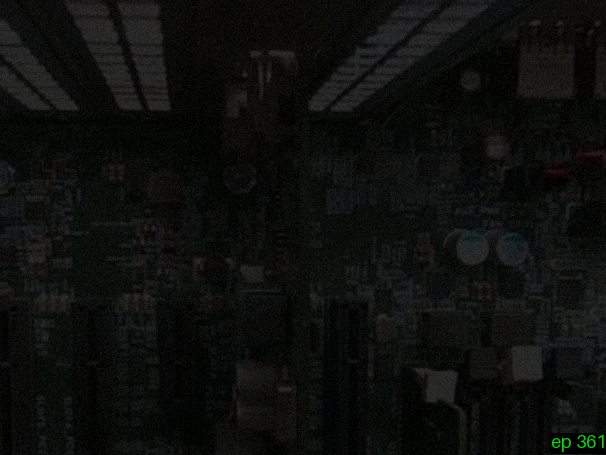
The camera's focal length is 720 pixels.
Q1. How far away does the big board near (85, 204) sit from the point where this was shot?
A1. approximately 6.7 inches

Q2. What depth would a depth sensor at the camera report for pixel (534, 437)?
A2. approximately 7.2 inches

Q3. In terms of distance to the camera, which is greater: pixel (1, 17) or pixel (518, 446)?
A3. pixel (518, 446)

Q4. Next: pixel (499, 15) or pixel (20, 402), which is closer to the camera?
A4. pixel (499, 15)

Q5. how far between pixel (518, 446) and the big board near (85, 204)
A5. approximately 4.9 inches

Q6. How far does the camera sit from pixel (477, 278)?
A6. approximately 7.3 inches

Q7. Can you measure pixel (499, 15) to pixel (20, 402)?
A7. approximately 5.3 inches

